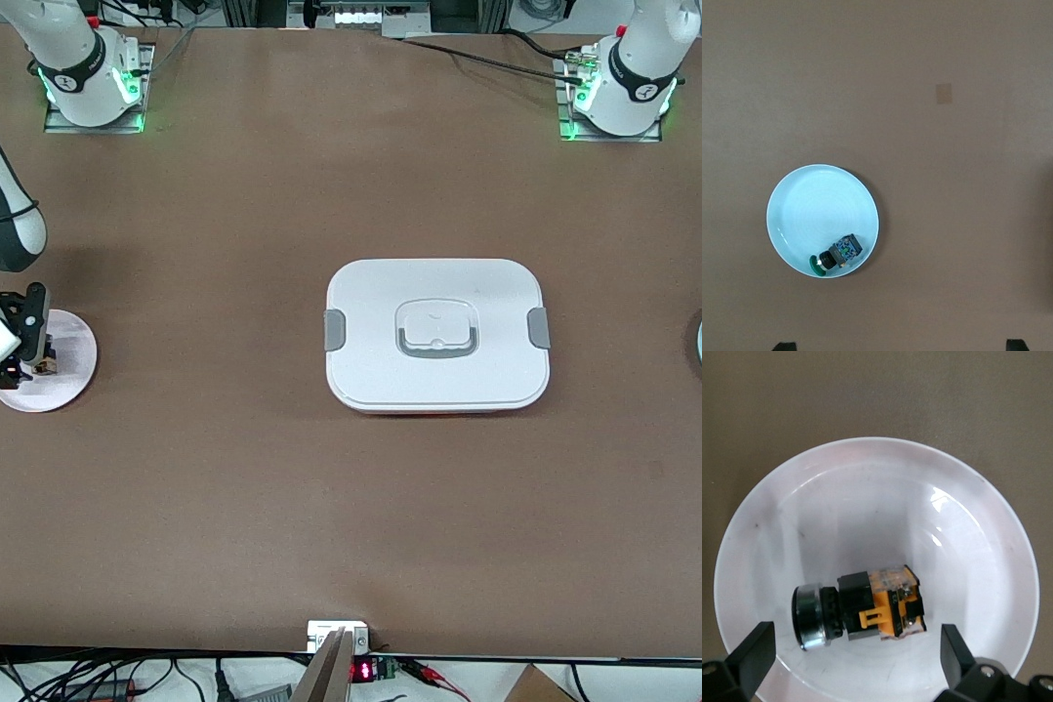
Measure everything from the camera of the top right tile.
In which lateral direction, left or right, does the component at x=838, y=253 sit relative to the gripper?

left

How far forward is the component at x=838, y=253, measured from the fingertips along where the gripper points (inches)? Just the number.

15.4

